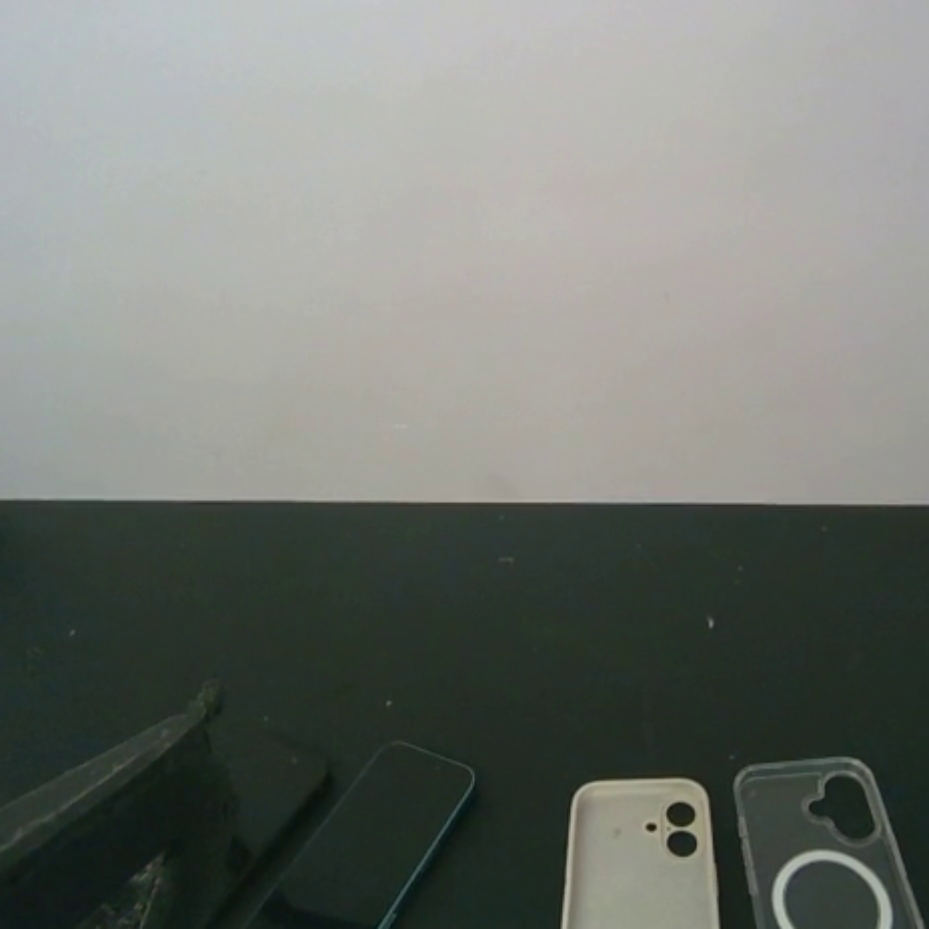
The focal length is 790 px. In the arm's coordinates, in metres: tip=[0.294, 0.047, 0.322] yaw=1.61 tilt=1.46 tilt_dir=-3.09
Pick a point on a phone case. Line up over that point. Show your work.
Phone case: pixel (639, 901)
Where the gripper would land: below the image
Gap right in the image ~ -0.013 m
Gap up in the image ~ 0.154 m
Image right, in the arm's axes = (cos(yaw), sin(yaw)) = (cos(1.61), sin(1.61)) = (-0.039, 0.999)
Image up, in the arm's axes = (-sin(yaw), cos(yaw)) = (-0.999, -0.039)
Move = gap right * image right + gap up * image up = -0.013 * (-0.039, 0.999) + 0.154 * (-0.999, -0.039) = (-0.153, -0.019) m
Target = tip + move = (0.294, 0.047) + (-0.153, -0.019) = (0.141, 0.028) m
Length of the move = sqrt((-0.153)**2 + (-0.019)**2) = 0.154 m
Lined up already (within 0.02 m)? 0.154 >= 0.02, so no
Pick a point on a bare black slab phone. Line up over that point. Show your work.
Bare black slab phone: pixel (333, 901)
Where the gripper would land: below the image
Gap right in the image ~ -0.173 m
Gap up in the image ~ 0.160 m
Image right, in the arm's axes = (cos(yaw), sin(yaw)) = (cos(1.61), sin(1.61)) = (-0.039, 0.999)
Image up, in the arm's axes = (-sin(yaw), cos(yaw)) = (-0.999, -0.039)
Move = gap right * image right + gap up * image up = -0.173 * (-0.039, 0.999) + 0.160 * (-0.999, -0.039) = (-0.153, -0.179) m
Target = tip + move = (0.294, 0.047) + (-0.153, -0.179) = (0.141, -0.132) m
Length of the move = sqrt((-0.153)**2 + (-0.179)**2) = 0.235 m
Lined up already (within 0.02 m)? 0.235 >= 0.02, so no
